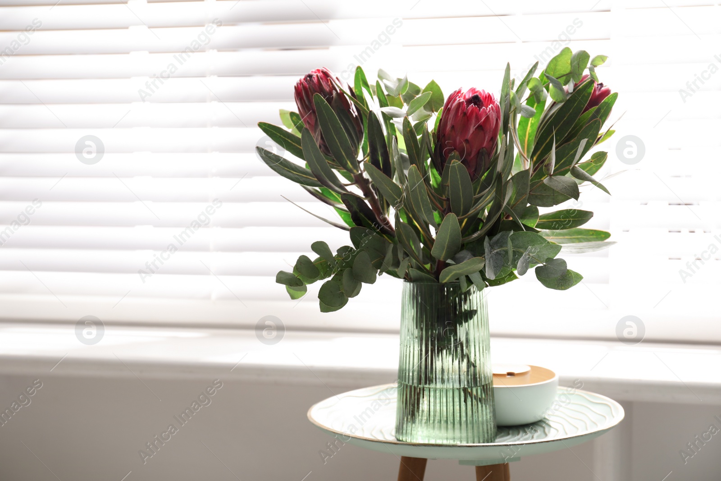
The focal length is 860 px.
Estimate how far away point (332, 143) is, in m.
1.068
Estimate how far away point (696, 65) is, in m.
1.566
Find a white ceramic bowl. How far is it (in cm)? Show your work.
Position in the image: (522, 393)
Opposite edges: (495, 409), (557, 374)
Apparent size = sqrt((557 - 495)**2 + (409 - 374)**2) = 71 px
Actual size ~ 9.8 cm
Distance = focal length * actual size / apparent size = 860 * 9.8 / 71 = 118.7 cm
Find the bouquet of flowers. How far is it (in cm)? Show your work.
Position in the image: (445, 177)
Opposite edges: (269, 166), (606, 154)
Apparent size = sqrt((606 - 269)**2 + (166 - 154)**2) = 337 px
Actual size ~ 42.3 cm
Distance = focal length * actual size / apparent size = 860 * 42.3 / 337 = 107.9 cm
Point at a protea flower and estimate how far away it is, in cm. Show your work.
Position in the image: (468, 130)
Opposite edges: (471, 178), (476, 89)
Apparent size = sqrt((476 - 471)**2 + (178 - 89)**2) = 89 px
Actual size ~ 10.6 cm
Distance = focal length * actual size / apparent size = 860 * 10.6 / 89 = 102.4 cm
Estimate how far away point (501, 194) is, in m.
1.039
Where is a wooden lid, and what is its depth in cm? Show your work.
Position in the image: (520, 375)
Opposite edges: (493, 375), (555, 374)
Apparent size = sqrt((555 - 493)**2 + (375 - 374)**2) = 62 px
Actual size ~ 8.7 cm
Distance = focal length * actual size / apparent size = 860 * 8.7 / 62 = 120.7 cm
